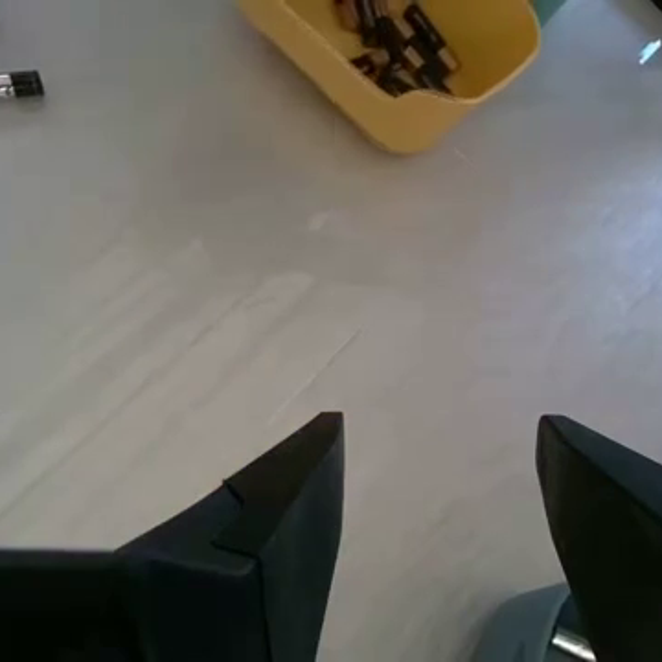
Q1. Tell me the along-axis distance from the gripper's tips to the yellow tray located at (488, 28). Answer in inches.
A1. 10.8

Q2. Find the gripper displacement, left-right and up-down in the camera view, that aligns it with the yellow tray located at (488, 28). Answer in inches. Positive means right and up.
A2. 2.2, 4.1

